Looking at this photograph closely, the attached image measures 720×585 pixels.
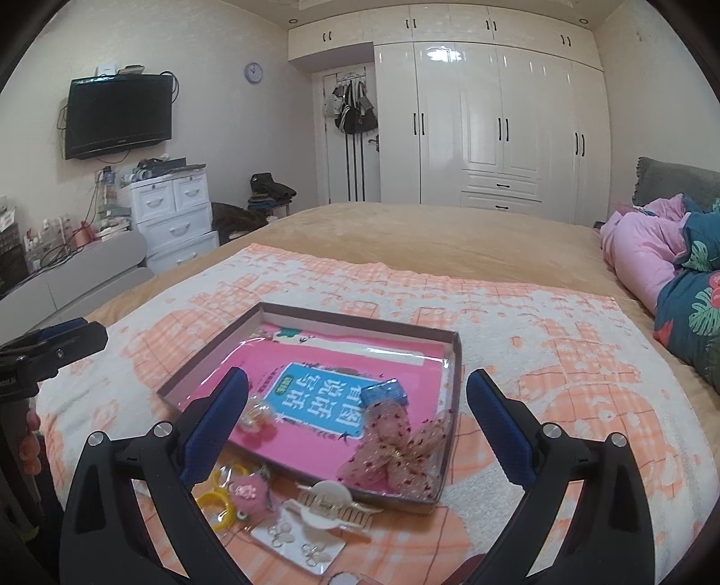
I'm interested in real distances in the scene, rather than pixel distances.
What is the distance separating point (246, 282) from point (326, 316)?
28.8cm

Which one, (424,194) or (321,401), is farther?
(424,194)

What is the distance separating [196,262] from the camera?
753 mm

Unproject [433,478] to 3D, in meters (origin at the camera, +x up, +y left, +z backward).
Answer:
(-0.139, -0.058, -0.172)

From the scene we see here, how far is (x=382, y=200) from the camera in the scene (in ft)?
8.670

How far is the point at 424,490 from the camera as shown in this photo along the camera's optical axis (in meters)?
0.164

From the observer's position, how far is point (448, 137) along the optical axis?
214.9cm

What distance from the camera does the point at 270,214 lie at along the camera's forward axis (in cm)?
225.6

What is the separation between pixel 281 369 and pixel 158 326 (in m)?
0.292

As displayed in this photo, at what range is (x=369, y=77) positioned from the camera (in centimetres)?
245.2

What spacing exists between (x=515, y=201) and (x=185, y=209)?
2637mm

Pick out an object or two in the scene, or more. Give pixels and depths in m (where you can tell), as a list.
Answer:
- pink mesh bow (398,450)
- patterned blanket (562,342): 0.339 m
- clear bead ornament (257,416)
- small blue box (385,392): 0.267 m
- pink fuzzy charm (250,492): 0.153 m
- wall television (118,114)

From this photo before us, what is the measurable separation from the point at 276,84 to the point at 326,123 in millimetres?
909

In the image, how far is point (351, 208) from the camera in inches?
59.28

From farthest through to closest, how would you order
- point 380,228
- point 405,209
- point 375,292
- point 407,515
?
point 405,209, point 380,228, point 375,292, point 407,515

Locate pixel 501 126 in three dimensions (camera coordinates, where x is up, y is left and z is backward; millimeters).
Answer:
(1535, -1310, -1905)

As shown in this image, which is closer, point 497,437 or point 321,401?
point 497,437

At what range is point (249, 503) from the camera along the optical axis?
0.148 meters
